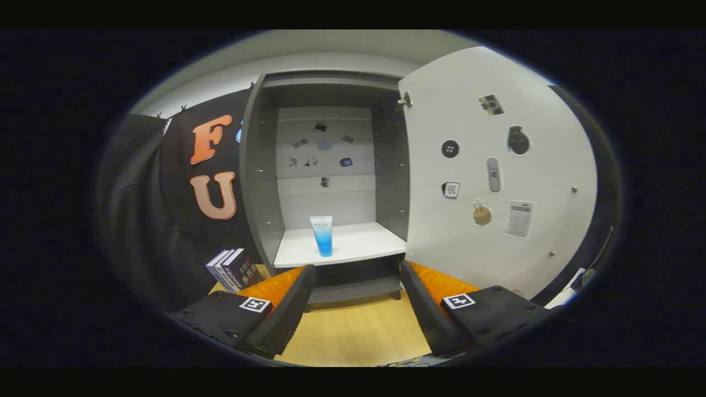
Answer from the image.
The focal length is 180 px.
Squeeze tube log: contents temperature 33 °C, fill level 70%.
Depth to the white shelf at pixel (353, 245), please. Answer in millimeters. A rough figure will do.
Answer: 497 millimeters.
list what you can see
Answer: A squeeze tube, an open cabinet with a white door, books, a dark cloth with letters, a pale wood surface and two gripper fingers.
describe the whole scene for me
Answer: A fisheye view looks into an open grey cabinet with a blue-and-white squeeze tube standing on its white shelf. The white door is swung open to the right and has various small items or stickers on it, and a dark cloth with large orange letters hangs on the left. Two black and orange gripper fingers with square markers reach in from the bottom.
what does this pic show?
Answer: A gripper facing an open cabinet that has a single squeeze tube standing inside it.
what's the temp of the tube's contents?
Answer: 33 °C
